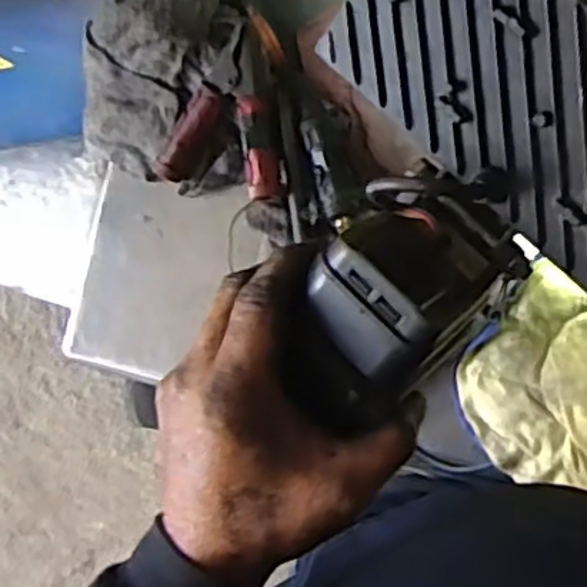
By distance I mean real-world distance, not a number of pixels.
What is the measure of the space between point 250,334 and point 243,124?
228 mm

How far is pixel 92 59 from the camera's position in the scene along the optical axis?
580 millimetres

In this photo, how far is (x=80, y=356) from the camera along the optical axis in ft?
2.042

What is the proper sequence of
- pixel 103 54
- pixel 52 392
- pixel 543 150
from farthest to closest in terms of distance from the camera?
pixel 52 392
pixel 103 54
pixel 543 150

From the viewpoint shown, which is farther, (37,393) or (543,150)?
(37,393)

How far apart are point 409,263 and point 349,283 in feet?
0.132

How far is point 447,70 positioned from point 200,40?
0.853ft

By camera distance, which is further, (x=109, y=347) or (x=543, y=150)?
(x=109, y=347)

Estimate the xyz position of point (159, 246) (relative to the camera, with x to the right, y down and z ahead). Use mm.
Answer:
(-93, -34, 598)

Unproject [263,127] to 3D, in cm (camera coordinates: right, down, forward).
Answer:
(-1.9, -10.8, 54.5)

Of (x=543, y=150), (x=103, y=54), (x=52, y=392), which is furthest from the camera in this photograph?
(x=52, y=392)

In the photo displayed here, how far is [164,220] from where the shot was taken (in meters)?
0.599

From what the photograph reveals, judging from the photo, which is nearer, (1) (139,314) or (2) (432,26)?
(2) (432,26)

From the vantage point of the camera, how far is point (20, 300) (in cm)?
160.9

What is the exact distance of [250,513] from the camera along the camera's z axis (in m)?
0.360

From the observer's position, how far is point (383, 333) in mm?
352

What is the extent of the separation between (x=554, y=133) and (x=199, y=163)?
297 millimetres

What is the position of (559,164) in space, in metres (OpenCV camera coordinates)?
(0.112, -0.054, 0.343)

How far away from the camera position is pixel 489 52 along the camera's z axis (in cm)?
34.5

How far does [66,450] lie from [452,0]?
1.408 metres

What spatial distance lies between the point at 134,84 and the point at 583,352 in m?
0.347

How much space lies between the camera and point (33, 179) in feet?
3.681

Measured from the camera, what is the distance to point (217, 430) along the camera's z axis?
1.149 feet
